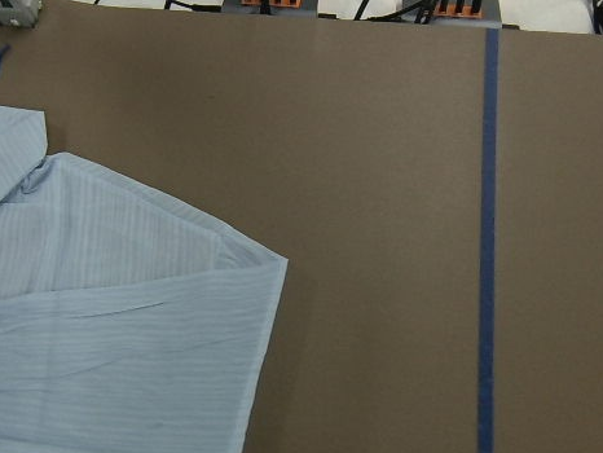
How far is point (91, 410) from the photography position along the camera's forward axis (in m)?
0.39

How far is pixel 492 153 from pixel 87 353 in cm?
32.7

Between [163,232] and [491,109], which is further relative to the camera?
[491,109]

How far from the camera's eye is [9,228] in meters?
0.44

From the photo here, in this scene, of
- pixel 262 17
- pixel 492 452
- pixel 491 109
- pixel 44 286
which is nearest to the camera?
pixel 492 452

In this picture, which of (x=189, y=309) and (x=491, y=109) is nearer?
(x=189, y=309)

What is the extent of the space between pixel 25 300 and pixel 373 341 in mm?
247

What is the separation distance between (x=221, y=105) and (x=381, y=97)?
124 millimetres

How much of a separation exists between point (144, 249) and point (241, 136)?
0.11m

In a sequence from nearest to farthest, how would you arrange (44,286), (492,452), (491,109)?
(492,452), (44,286), (491,109)

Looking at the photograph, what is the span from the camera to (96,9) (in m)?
0.50

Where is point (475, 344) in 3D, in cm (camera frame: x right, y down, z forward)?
(11.7, 8.0, 40.8)

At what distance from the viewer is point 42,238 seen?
0.43 metres

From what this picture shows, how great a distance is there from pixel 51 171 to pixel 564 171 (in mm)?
382

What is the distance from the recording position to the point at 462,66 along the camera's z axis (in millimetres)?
479

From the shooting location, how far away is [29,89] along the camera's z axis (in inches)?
18.81

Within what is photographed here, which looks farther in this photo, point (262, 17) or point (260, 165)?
point (262, 17)

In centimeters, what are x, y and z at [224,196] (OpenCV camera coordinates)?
(-5.8, -2.3, 44.6)

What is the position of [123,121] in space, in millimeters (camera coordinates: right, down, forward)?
(-141, -83, 468)

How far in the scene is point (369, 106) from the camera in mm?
469

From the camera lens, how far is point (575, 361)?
40.4 centimetres

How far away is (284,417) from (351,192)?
16.7 centimetres

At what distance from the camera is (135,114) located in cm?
46.9
